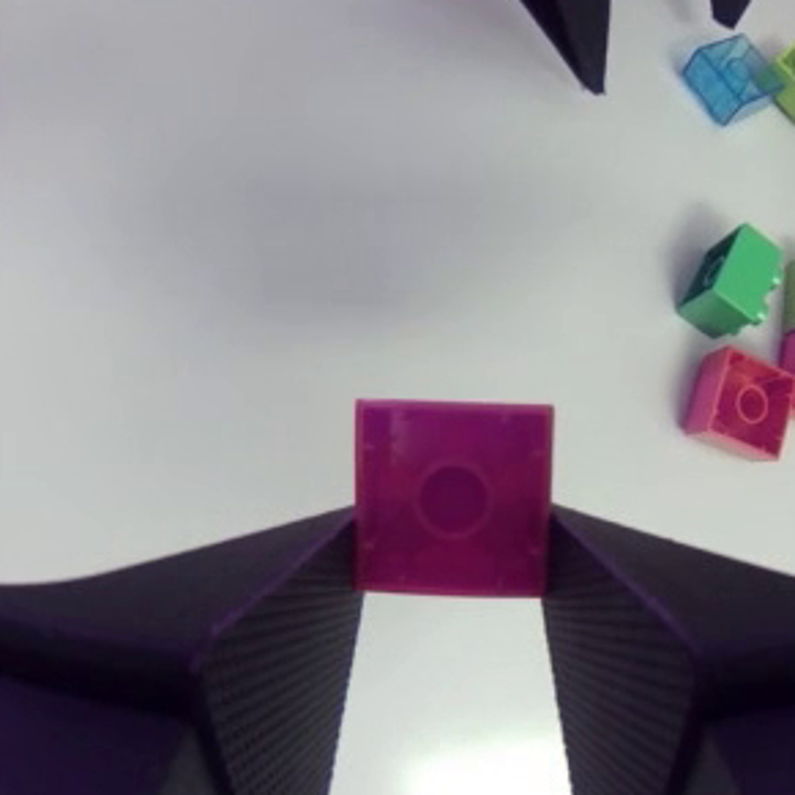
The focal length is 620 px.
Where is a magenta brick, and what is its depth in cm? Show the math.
Location: (452, 473)
Endpoints: (356, 496), (550, 501)
Size in pixels = sqrt((550 - 356)**2 + (501 - 496)**2) = 194 px
True size ~ 3.1 cm
Distance = focal length * true size / size in pixels = 620 * 3.1 / 194 = 9.9 cm
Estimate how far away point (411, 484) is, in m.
0.096
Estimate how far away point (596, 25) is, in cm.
17.7
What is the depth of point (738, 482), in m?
0.214
